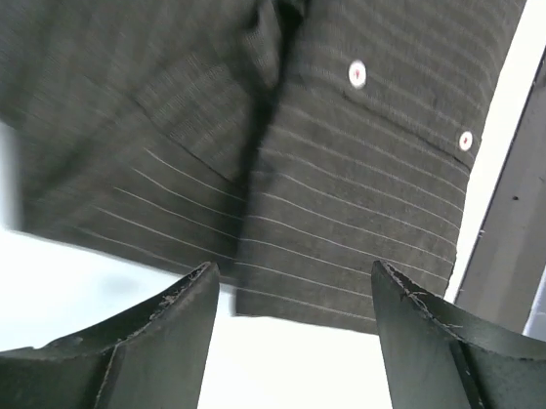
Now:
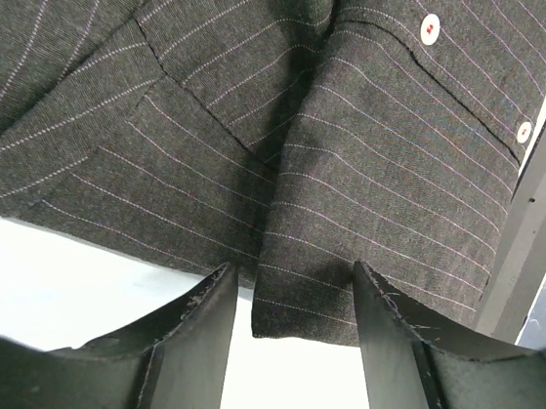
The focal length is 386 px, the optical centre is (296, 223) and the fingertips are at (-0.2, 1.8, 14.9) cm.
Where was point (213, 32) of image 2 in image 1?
[190, 97]
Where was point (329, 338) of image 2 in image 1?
[296, 317]
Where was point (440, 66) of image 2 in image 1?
[372, 100]
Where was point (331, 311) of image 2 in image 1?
[296, 296]
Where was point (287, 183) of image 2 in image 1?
[252, 200]
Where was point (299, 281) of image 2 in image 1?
[266, 273]
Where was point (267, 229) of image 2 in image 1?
[239, 237]
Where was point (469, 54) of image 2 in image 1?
[397, 86]
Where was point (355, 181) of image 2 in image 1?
[308, 195]
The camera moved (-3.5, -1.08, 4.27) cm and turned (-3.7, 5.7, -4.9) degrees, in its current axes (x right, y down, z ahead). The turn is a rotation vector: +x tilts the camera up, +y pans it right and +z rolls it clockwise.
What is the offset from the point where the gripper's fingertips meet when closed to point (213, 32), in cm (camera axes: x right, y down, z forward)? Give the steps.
Match in image 1: (190, 97)
Lens distortion: small
With the camera's turn undone = (190, 97) rotated by (3.7, -5.7, 4.9) degrees = (157, 53)
Disparity in x = 157 − 213 = -56 px
Pixels from centre = 157 − 296 = -139 px
Depth = (focal length × move right − pixels from centre × move ahead) ÷ disparity = (386 × (-3.5) − (-139) × 4.27) ÷ (-56) = (-1351 − (-593.53)) ÷ (-56) = -757.47 ÷ (-56) = 13.5 cm
Right of the camera = (x − centre x) × depth ÷ focal length = (213 − 296) × 13.5 ÷ 386 = -2.9 cm
Down from the camera = (y − centre y) × depth ÷ focal length = (32 − 223) × 13.5 ÷ 386 = -6.7 cm
From the fingertips = (right, down, depth) − fingertips = (-2.9, -6.7, 13.5) − (-0.2, 1.8, 14.9) = (-2.7, -8.5, -1.4) cm
Between the fingers? no
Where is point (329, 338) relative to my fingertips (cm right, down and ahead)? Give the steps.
Match in image 1: (296, 317)
Lens distortion: small
With the camera's turn undone = (296, 317) rotated by (3.7, -5.7, 4.9) degrees = (251, 289)
Disparity in x = 251 − 329 = -78 px
Pixels from centre = 251 − 296 = -45 px
Depth = (focal length × move right − pixels from centre × move ahead) ÷ disparity = (386 × (-3.5) − (-45) × 4.27) ÷ (-78) = (-1351 − (-192.15)) ÷ (-78) = -1158.85 ÷ (-78) = 14.9 cm
Right of the camera = (x − centre x) × depth ÷ focal length = (329 − 296) × 14.9 ÷ 386 = 1.3 cm
Down from the camera = (y − centre y) × depth ÷ focal length = (338 − 223) × 14.9 ÷ 386 = 4.4 cm
From the fingertips = (right, down, depth) − fingertips = (1.3, 4.4, 14.9) − (-0.2, 1.8, 14.9) = (1.5, 2.6, 0.0) cm
Between the fingers? maybe
